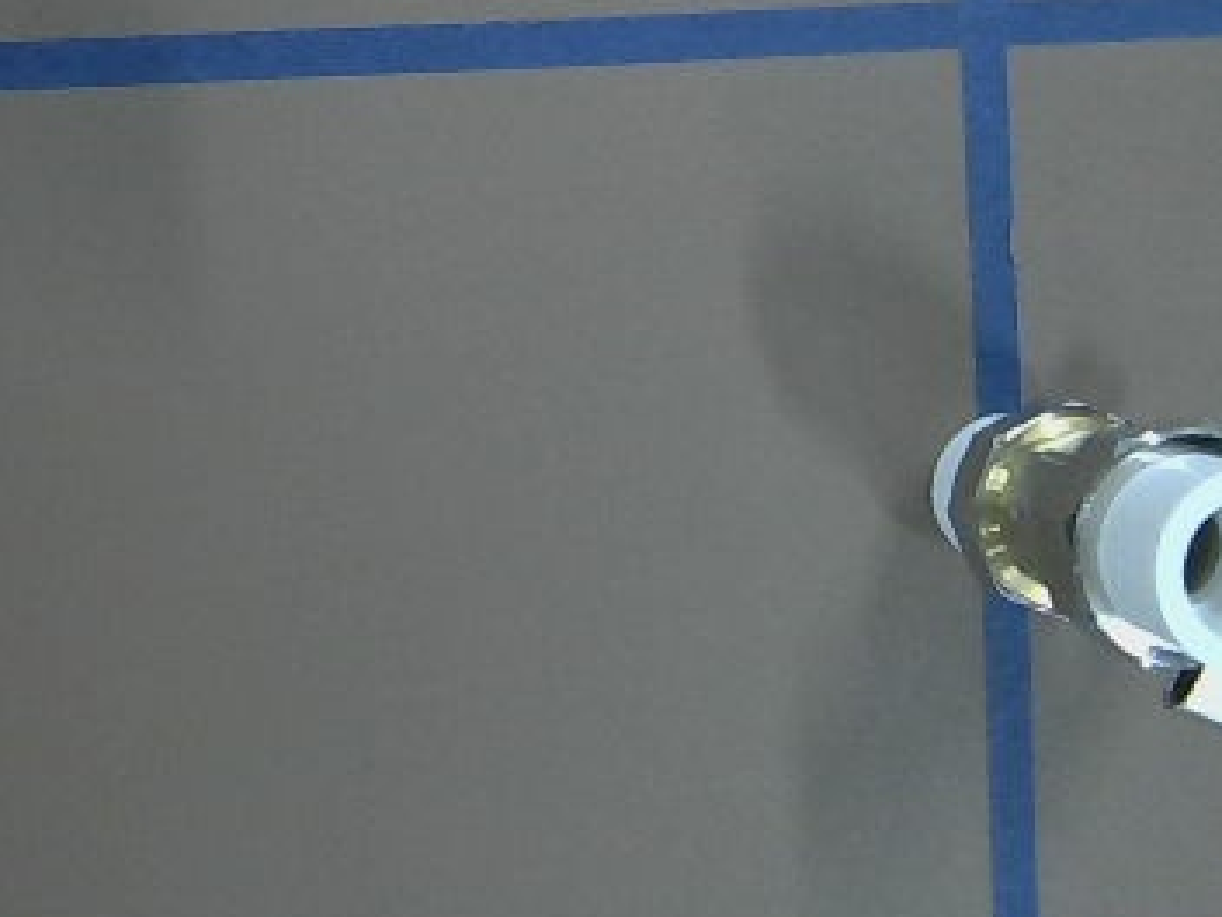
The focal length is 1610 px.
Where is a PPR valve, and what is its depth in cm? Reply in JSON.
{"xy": [1185, 547], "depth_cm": 25.6}
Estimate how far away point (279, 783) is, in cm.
33.9
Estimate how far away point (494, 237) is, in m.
0.339
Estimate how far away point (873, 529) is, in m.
0.347
